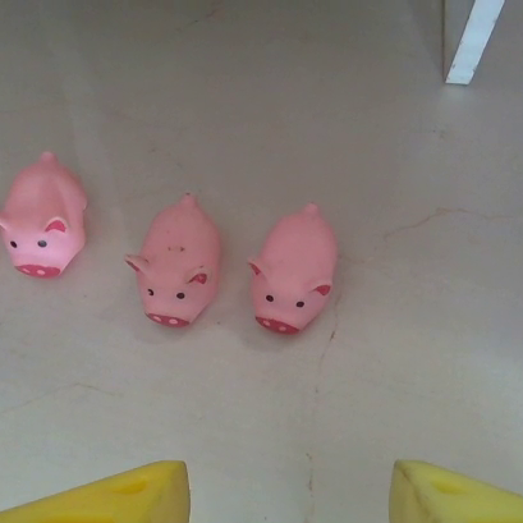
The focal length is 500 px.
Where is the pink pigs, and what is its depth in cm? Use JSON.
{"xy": [178, 262], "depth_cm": 18.7}
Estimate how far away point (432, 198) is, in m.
0.224
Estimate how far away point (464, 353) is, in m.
0.199
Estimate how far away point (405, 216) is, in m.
0.221
